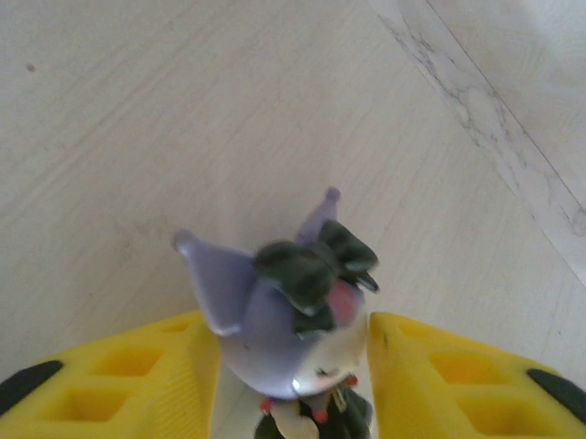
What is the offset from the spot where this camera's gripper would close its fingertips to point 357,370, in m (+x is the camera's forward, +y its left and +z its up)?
(0.021, -0.020, -0.020)

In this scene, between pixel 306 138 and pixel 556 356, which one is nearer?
pixel 306 138

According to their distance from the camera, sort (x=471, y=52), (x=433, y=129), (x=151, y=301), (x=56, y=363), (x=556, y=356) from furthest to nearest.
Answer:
(x=471, y=52), (x=556, y=356), (x=433, y=129), (x=151, y=301), (x=56, y=363)

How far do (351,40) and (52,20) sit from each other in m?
0.091

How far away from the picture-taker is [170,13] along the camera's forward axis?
97 mm

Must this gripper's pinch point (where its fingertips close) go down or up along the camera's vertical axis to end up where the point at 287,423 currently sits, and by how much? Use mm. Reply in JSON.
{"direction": "down", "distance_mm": 18}

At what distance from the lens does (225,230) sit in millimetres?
99

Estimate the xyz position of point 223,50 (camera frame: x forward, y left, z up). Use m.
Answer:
(0.104, 0.020, 0.049)

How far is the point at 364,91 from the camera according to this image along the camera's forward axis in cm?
12.9

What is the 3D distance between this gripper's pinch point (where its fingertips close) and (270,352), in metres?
0.021

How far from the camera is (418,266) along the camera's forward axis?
134mm

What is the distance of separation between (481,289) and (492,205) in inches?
1.51

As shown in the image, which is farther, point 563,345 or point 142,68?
point 563,345

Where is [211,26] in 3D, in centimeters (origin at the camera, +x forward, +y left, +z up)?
(10.3, 2.3, 5.5)

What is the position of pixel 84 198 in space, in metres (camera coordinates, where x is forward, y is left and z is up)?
(0.083, 0.048, 0.004)

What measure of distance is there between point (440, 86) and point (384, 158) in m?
0.158

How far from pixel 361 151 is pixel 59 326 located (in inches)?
3.97

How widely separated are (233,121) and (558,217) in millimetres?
328

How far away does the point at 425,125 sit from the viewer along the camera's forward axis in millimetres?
143

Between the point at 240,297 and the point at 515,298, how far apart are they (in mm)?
142

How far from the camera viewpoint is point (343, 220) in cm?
11.9

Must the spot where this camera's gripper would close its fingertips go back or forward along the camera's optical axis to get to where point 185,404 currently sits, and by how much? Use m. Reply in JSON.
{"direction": "back", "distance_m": 0.029}

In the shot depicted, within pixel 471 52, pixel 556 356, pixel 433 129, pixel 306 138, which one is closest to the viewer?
pixel 306 138

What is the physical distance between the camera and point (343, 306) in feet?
0.267

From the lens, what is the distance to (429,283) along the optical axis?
136 mm

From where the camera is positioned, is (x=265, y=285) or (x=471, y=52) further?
(x=471, y=52)

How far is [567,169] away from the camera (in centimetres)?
31.0
